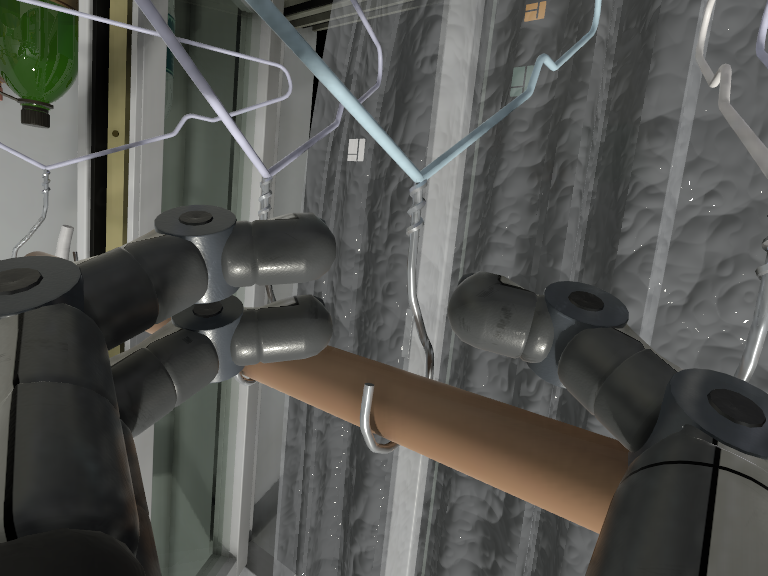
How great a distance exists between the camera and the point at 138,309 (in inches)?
3.15

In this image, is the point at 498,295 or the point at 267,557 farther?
the point at 267,557

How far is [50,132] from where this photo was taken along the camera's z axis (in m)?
0.778

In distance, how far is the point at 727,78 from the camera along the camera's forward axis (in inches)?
7.26

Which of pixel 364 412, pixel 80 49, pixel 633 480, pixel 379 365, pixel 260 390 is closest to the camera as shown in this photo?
pixel 633 480

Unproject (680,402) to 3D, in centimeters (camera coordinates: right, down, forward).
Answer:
(4.9, 1.9, 7.6)

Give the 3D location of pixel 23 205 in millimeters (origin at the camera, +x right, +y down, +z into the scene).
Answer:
(-603, -138, 765)

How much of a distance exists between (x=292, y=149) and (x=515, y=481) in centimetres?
96.3

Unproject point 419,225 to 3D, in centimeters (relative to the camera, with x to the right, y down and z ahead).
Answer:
(1.2, -2.1, 15.3)

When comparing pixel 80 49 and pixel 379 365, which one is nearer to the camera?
pixel 379 365

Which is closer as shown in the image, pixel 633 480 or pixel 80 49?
pixel 633 480

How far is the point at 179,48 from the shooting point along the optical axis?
0.463 feet

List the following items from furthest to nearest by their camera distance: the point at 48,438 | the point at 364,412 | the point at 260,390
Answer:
the point at 260,390 > the point at 364,412 > the point at 48,438

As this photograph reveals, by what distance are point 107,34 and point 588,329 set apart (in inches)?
22.77

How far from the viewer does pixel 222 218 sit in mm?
97

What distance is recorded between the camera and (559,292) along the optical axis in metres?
0.105

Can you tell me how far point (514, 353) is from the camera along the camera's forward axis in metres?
0.105

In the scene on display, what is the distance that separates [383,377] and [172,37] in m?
0.129

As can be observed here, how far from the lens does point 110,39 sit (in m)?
0.472

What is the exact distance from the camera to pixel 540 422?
138mm

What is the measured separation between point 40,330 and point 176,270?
2.7cm

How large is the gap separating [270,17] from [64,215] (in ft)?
2.980

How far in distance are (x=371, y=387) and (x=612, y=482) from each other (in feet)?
0.239
